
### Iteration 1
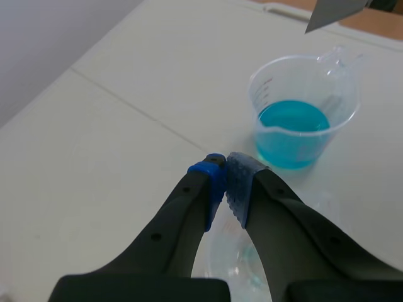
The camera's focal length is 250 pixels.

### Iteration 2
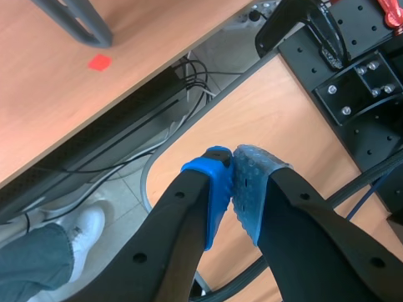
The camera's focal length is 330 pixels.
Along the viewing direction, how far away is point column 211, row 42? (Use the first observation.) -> About 407 mm.
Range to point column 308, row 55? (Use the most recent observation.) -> Depth: 392 mm.
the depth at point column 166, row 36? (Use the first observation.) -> I'd estimate 434 mm.
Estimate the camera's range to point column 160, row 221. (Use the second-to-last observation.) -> 76 mm.
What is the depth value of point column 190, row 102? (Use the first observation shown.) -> Approximately 359 mm.
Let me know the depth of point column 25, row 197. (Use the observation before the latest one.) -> Close to 338 mm.
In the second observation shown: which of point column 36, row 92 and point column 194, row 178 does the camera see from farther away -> Point column 36, row 92, I'd say.
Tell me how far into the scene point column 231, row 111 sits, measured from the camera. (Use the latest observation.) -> Looks like 400 mm.
